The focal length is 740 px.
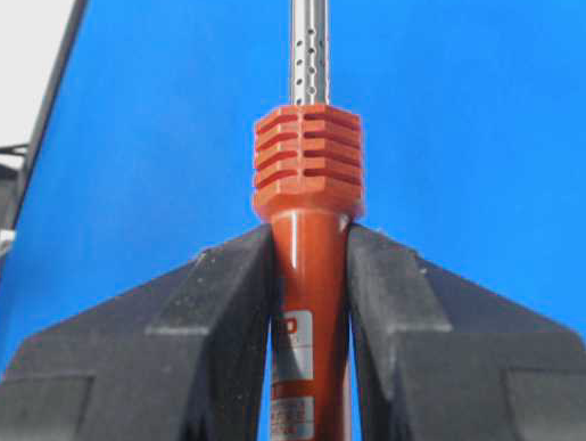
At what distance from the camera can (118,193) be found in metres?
0.348

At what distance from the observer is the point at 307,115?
15.3 centimetres

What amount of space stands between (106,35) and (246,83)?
0.084 meters

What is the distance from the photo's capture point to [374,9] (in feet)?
1.181

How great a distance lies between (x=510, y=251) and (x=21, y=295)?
8.48 inches

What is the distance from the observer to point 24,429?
2.69 inches

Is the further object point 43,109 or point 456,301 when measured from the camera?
point 43,109

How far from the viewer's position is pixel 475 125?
0.328m

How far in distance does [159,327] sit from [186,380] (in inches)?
0.52

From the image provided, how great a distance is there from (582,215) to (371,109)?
0.104m

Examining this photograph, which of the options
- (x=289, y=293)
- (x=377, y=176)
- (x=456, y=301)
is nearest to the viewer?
(x=456, y=301)

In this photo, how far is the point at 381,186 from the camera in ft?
1.066

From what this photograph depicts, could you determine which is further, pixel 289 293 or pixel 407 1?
pixel 407 1

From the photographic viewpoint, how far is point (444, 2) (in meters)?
0.354

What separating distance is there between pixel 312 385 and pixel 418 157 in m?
0.201

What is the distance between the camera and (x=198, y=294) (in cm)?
10.1

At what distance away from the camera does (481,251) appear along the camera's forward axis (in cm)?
30.5

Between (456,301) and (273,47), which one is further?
(273,47)

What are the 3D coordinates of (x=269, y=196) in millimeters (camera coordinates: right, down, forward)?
(-5, -5, 152)

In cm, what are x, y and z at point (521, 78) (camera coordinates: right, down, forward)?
(10.4, -6.4, 33.2)

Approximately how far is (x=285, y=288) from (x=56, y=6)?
0.318 m

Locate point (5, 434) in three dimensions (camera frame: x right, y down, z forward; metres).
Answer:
(-0.026, 0.020, 0.068)

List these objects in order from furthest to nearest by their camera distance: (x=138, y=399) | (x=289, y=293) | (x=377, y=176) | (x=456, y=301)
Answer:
1. (x=377, y=176)
2. (x=289, y=293)
3. (x=456, y=301)
4. (x=138, y=399)
